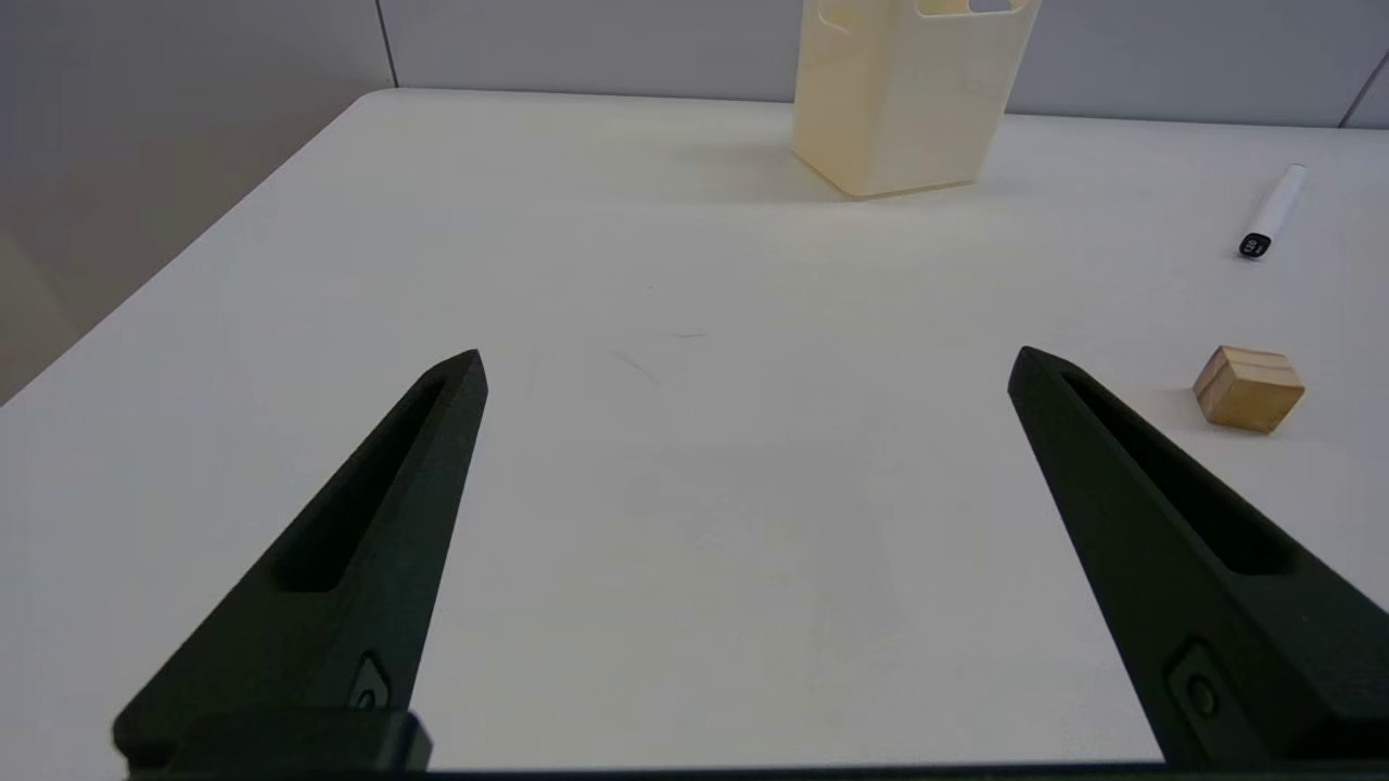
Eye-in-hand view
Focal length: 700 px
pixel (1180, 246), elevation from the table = 0.0cm
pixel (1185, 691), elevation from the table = 12.3cm
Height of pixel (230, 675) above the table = 13.6cm
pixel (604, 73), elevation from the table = 1.8cm
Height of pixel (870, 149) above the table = 3.4cm
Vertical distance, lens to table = 19.8cm
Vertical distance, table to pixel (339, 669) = 13.3cm
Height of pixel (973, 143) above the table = 2.9cm
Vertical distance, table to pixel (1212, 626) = 13.3cm
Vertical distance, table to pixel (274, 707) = 13.7cm
